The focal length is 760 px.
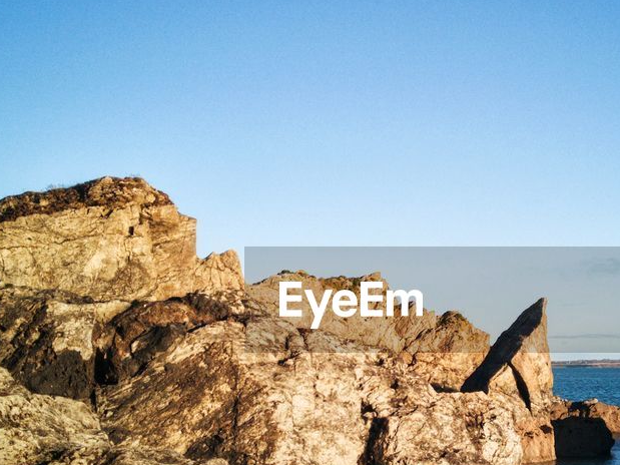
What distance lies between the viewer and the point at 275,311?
317 inches

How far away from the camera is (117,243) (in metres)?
9.91

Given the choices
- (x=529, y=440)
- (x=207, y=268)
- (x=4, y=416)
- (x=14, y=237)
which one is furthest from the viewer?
(x=529, y=440)

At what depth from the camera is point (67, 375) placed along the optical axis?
6654mm

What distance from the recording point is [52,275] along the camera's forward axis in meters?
9.24

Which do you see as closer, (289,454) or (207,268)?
(289,454)

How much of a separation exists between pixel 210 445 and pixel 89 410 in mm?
1020

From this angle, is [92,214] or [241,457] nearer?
[241,457]

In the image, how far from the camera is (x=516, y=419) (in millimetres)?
37437

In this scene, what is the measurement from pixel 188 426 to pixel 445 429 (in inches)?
86.1

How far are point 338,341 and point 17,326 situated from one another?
282 cm

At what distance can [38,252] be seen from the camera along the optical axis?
929 cm

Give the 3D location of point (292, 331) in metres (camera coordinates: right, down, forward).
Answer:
(-0.14, 0.95, 7.29)

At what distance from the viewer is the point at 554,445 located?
3946 centimetres

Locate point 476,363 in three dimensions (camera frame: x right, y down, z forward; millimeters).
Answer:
(9625, 7597, 42808)

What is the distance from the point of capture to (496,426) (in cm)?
687

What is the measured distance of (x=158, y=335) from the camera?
268 inches

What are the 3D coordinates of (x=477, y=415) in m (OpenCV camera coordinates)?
(1.58, 1.74, 6.96)

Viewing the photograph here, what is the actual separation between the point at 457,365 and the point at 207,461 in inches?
1473

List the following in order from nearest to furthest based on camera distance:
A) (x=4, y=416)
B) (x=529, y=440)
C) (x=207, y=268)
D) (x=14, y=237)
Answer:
(x=4, y=416) < (x=14, y=237) < (x=207, y=268) < (x=529, y=440)

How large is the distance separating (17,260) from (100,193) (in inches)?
60.1

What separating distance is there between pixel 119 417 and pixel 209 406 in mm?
706
